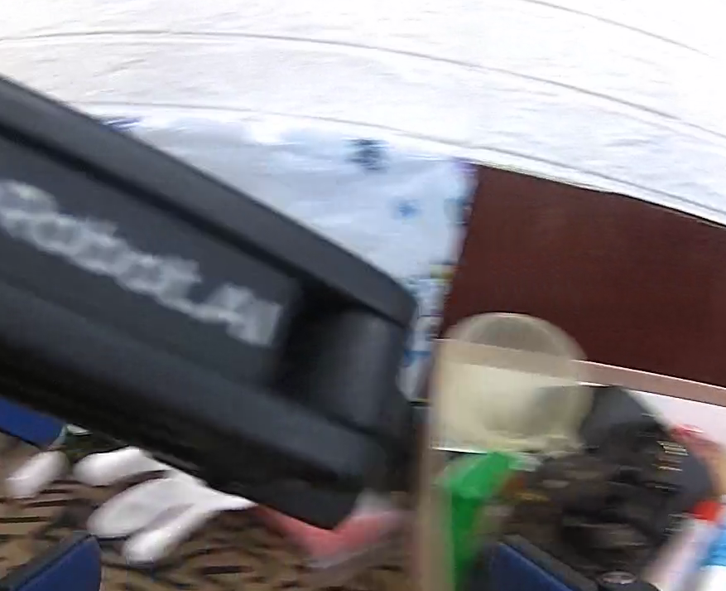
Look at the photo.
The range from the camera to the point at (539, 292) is 0.55 m.
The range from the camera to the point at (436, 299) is 0.56 m.
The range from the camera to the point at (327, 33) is 0.55 m.
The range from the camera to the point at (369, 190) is 0.55 m.
